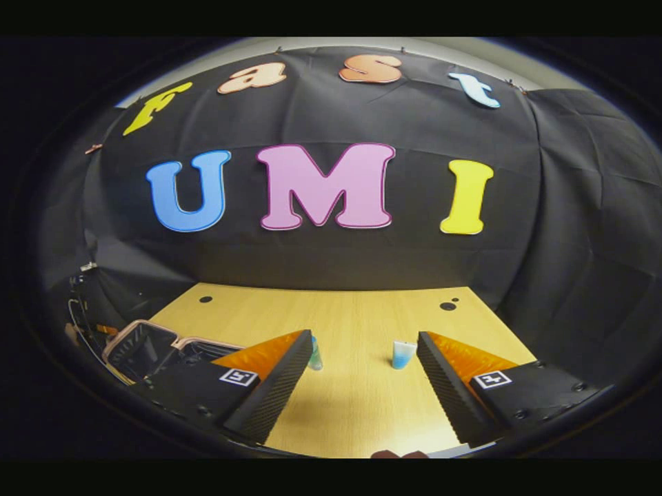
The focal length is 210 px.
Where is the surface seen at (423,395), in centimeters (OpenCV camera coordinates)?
(18.0, 34.9, 29.2)

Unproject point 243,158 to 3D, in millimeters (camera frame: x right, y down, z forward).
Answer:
(-254, -286, 487)

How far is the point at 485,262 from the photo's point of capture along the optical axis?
0.614 metres

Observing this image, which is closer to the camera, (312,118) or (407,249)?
(312,118)

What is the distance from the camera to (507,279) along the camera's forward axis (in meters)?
0.639

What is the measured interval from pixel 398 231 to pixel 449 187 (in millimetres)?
216

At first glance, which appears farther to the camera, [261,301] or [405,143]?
[261,301]

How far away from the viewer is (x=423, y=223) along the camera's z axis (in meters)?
0.566

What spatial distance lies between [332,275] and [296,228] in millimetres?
212

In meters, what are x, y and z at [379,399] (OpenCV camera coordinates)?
(0.085, 0.350, 0.305)

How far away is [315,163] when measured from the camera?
0.496 metres

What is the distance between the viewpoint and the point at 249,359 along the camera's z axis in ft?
0.307

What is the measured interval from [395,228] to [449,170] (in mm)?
259

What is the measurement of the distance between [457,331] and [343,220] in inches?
19.59

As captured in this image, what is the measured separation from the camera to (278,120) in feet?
1.430

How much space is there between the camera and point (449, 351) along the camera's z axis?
3.70 inches

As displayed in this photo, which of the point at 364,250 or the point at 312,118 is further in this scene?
the point at 364,250

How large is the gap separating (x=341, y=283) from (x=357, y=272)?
72mm

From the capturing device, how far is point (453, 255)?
61.3cm

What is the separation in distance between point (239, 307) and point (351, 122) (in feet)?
2.393

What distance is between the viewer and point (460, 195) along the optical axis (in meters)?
0.511
